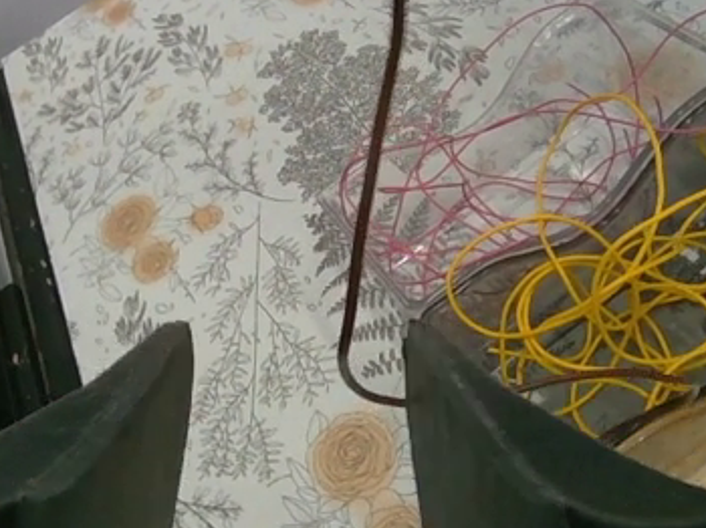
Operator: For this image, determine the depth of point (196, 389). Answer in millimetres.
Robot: Around 393 millimetres.
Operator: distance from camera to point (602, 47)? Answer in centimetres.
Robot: Around 41.9 centimetres.
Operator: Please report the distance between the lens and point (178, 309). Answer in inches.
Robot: Estimated at 16.7 inches.
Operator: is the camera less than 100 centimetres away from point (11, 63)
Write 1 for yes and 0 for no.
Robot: 1
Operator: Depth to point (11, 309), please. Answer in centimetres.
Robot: 47.1 centimetres.
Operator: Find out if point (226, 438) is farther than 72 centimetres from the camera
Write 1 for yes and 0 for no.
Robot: 0
